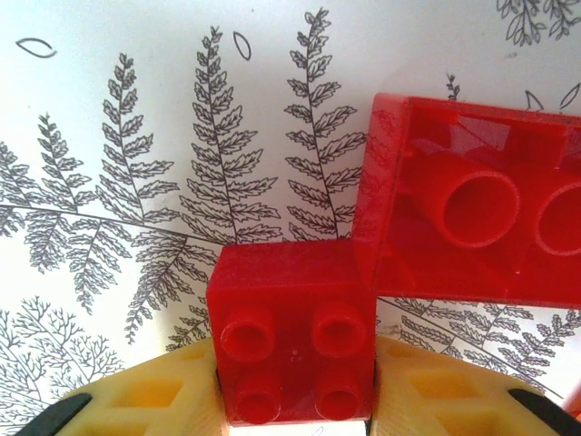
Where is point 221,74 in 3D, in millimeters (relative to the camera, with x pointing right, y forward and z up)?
(-14, 68, 28)

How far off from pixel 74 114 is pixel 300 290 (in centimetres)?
5.7

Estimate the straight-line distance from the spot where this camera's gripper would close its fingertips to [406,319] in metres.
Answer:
0.029

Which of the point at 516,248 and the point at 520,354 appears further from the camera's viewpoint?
the point at 520,354

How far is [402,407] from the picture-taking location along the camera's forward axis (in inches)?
2.39

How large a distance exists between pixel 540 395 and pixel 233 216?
67mm

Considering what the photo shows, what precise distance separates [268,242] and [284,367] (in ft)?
0.088

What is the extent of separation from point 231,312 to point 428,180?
0.042 metres

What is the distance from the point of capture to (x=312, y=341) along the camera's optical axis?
0.064 meters

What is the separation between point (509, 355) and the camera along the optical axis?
0.094 m

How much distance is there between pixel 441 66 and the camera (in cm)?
6.8

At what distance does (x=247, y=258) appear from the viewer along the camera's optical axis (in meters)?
0.075

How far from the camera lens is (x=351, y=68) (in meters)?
0.068

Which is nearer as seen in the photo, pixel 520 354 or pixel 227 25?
pixel 227 25

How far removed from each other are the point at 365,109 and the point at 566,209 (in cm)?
3.9

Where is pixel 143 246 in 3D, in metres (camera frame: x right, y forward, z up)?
(-0.034, 0.082, -0.007)

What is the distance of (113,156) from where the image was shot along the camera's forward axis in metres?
0.074

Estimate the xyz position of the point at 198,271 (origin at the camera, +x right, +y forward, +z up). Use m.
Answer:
(-0.022, 0.084, -0.013)

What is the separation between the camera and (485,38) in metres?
0.066

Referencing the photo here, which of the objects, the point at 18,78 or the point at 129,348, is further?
the point at 129,348

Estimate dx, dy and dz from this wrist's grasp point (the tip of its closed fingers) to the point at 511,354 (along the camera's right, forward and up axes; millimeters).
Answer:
(57, 1, -1)

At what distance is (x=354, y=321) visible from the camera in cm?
6.2

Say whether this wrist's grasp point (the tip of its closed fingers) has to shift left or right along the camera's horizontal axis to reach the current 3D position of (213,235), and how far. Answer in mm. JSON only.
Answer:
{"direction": "left", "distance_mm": 19}
